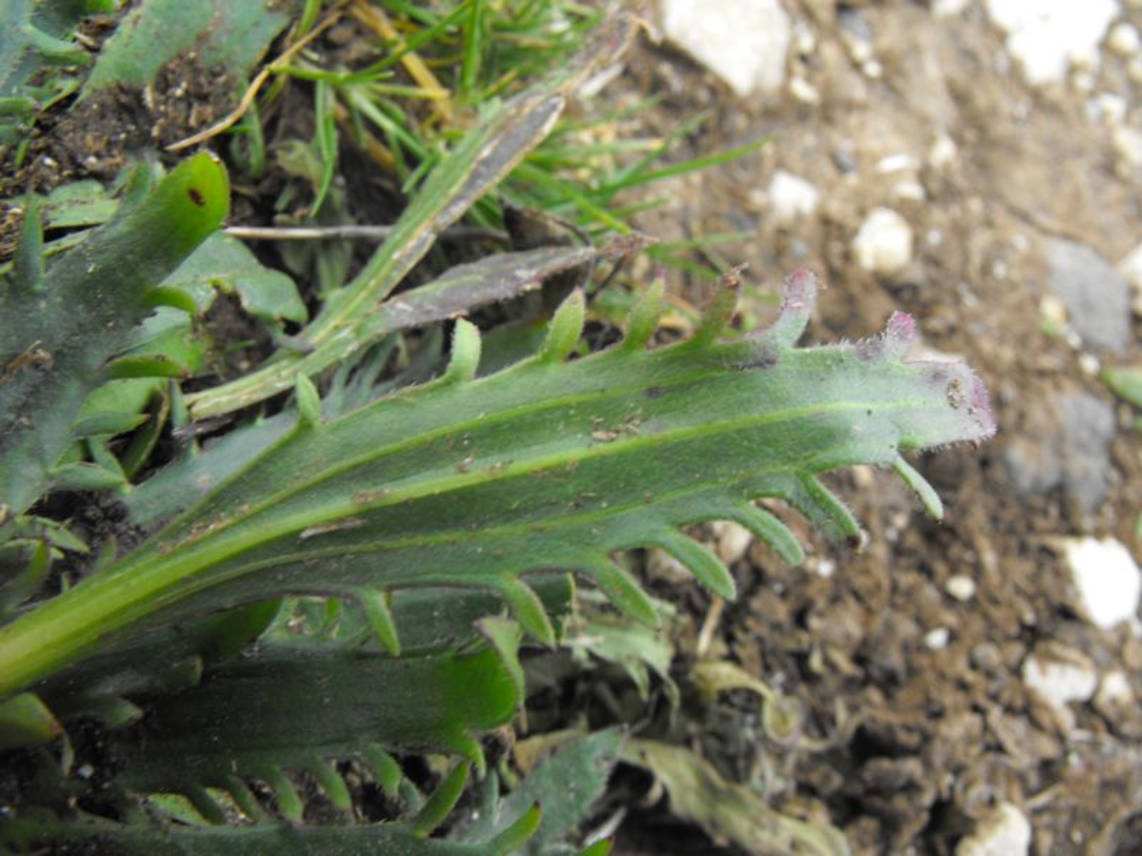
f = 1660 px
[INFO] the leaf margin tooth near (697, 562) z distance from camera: 5.1 inches.
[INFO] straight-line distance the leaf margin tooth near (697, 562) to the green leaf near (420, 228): 2.0 inches.
